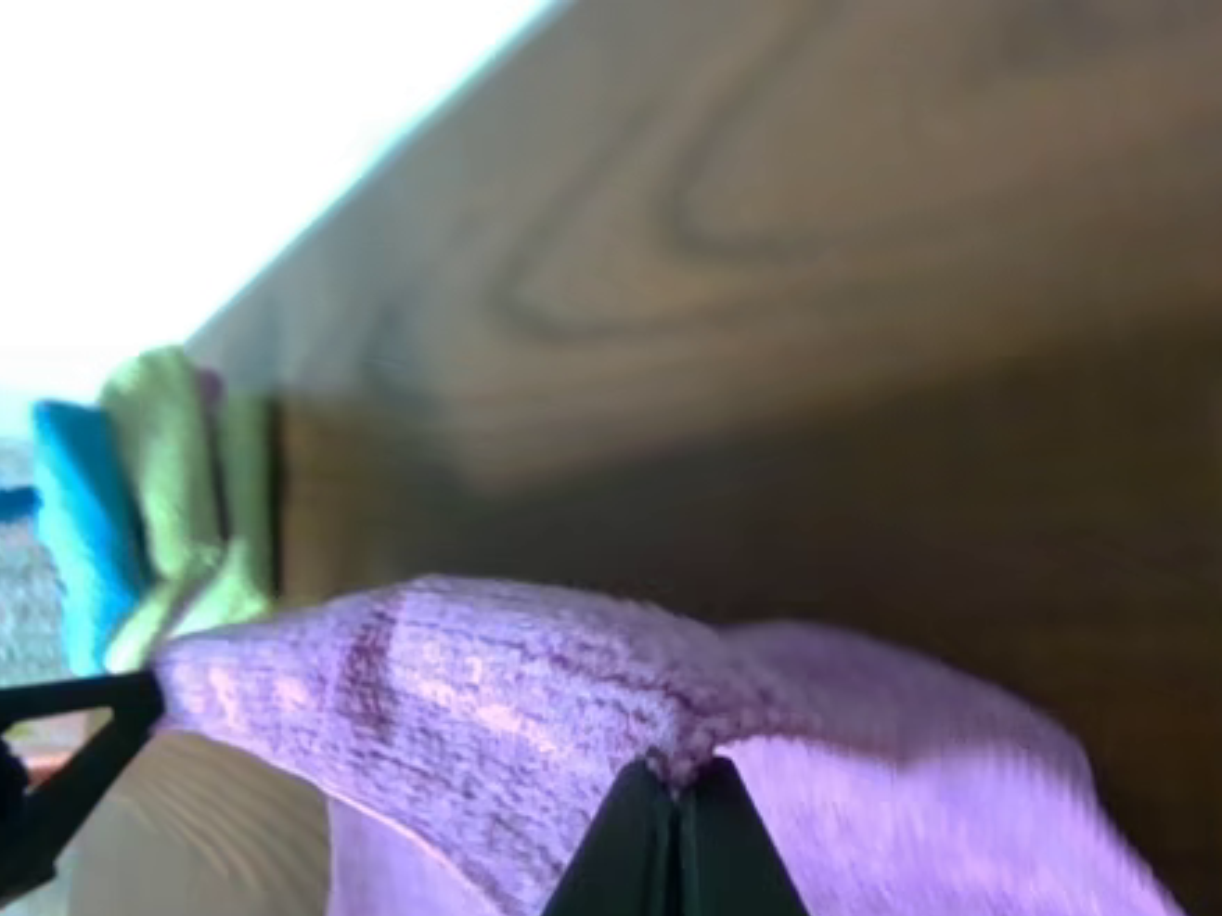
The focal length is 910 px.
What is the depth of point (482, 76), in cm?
35.8
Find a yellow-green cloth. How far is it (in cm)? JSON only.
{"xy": [187, 449], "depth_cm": 46.6}
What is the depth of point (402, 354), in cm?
38.5
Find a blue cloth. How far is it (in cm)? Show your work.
Pixel: (90, 530)
Opposite edges: (60, 403), (111, 634)
Size in pixels = √((111 - 60)² + (634 - 403)²) = 237 px
Physical size ≈ 12.3 cm
Depth = focal length · physical size / size in pixels = 910 · 12.3 / 237 = 47.2 cm
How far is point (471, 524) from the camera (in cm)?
32.4
